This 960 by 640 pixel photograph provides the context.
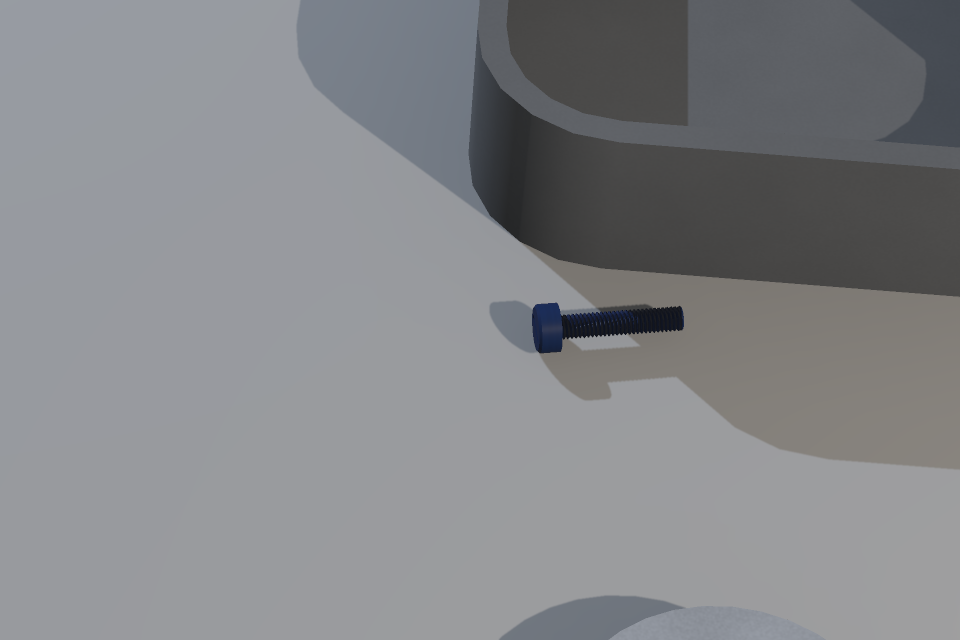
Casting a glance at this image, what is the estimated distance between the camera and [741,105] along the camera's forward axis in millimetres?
581

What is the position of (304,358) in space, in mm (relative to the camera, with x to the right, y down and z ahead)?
(-40, 9, 527)

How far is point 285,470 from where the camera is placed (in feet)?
1.663

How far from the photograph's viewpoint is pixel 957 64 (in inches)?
23.41

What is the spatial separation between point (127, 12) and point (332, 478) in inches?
6.15

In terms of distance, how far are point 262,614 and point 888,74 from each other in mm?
223

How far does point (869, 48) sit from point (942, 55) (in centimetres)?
1.9

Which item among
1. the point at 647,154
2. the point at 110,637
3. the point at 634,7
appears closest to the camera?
the point at 110,637

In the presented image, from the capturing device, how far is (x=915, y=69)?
593 mm

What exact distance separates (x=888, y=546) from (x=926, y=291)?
0.074 meters

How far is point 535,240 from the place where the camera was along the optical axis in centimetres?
54.9

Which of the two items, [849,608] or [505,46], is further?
[505,46]

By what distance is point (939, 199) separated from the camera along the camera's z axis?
1.716 feet

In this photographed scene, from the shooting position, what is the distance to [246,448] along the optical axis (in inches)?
20.08

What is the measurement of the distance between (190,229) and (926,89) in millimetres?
191

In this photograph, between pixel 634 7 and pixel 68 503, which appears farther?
pixel 634 7

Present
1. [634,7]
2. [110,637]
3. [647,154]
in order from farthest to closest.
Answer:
[634,7]
[647,154]
[110,637]

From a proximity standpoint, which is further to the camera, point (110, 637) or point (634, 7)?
point (634, 7)

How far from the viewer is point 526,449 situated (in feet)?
1.686

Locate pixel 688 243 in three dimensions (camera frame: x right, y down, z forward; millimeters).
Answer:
(49, -18, 540)

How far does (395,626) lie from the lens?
48.3cm

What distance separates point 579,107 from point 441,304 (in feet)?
0.235

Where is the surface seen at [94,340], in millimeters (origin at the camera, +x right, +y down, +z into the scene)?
(-88, 5, 527)
